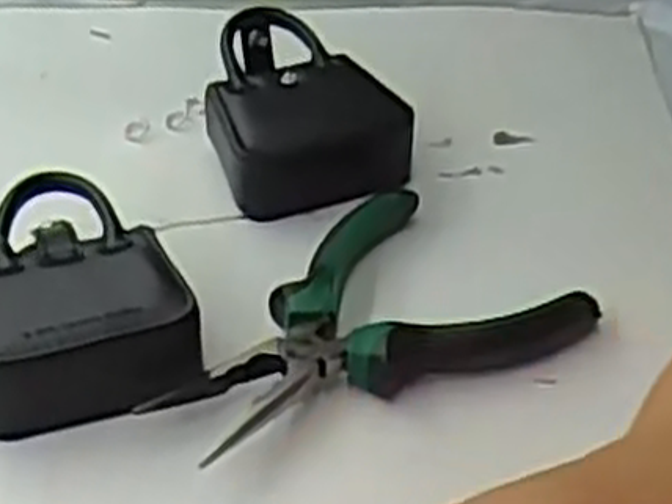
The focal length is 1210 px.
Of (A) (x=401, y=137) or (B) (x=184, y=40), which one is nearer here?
(A) (x=401, y=137)

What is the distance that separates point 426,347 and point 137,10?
0.324m

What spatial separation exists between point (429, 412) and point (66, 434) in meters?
0.119

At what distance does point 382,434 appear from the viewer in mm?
395

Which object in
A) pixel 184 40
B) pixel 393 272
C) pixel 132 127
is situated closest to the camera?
pixel 393 272

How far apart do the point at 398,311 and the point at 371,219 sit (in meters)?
0.051

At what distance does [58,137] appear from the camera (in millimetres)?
545

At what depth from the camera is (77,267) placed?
1.358ft

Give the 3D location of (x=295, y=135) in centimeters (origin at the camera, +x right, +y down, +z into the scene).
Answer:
(-1.6, -4.7, 48.4)

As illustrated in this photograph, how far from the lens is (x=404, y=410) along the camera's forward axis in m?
0.402

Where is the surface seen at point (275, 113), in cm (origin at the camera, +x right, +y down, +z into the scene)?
(-2.5, -5.6, 49.2)

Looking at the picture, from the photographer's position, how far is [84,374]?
384 millimetres

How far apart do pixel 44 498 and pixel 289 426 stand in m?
0.081

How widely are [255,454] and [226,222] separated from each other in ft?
0.466

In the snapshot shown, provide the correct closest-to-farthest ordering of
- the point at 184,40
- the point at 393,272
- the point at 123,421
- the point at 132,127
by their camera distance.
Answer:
the point at 123,421 → the point at 393,272 → the point at 132,127 → the point at 184,40

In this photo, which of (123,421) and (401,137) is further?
(401,137)

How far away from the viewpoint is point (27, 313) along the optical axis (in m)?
0.390

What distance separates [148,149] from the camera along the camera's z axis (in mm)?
539

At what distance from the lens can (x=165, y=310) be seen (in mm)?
388

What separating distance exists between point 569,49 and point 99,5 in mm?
254

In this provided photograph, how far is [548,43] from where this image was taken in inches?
25.69

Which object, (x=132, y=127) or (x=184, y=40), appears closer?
(x=132, y=127)

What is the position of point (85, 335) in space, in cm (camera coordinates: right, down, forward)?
(-8.0, 2.7, 38.1)
